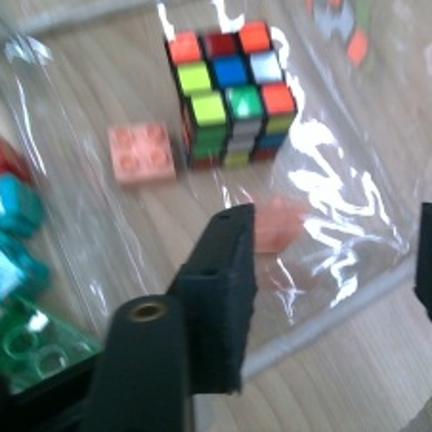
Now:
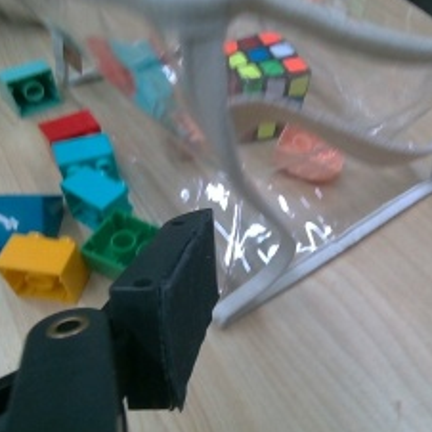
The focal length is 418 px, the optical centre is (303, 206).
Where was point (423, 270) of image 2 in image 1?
[380, 378]
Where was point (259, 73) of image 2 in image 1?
[223, 112]
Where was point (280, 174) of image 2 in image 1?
hidden
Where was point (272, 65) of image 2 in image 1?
[245, 98]
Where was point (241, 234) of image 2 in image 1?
hidden
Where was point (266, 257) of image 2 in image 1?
hidden
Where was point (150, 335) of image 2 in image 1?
on the gripper
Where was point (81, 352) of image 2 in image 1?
on the gripper
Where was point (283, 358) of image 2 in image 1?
out of view
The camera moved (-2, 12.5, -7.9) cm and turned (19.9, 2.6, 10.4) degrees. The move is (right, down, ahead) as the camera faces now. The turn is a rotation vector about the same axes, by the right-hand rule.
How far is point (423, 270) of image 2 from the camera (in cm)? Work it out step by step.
In image 1: (380, 378)
Lens distortion: small
Without the rotation = (380, 378) rotated by (-19.9, -2.6, -10.4) degrees = (428, 560)
Parallax in y = 560 − 270 = 290 px
Pixels from centre = 560 − 206 = 354 px
Depth = (focal length × move down − pixels from centre × move ahead) ÷ parallax = (418 × 12.5 − 354 × (-7.9)) ÷ 290 = (5225 − (-2796.6)) ÷ 290 = 8021.6 ÷ 290 = 27.7 cm
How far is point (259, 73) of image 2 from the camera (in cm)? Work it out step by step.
In image 1: (223, 112)
Lens distortion: small
Without the rotation = (223, 112) rotated by (-19.9, -2.6, -10.4) degrees = (202, 276)
Parallax in y = 276 − 73 = 203 px
Pixels from centre = 276 − 206 = 70 px
Depth = (focal length × move down − pixels from centre × move ahead) ÷ parallax = (418 × 12.5 − 70 × (-7.9)) ÷ 203 = (5225 − (-553)) ÷ 203 = 5778 ÷ 203 = 28.5 cm
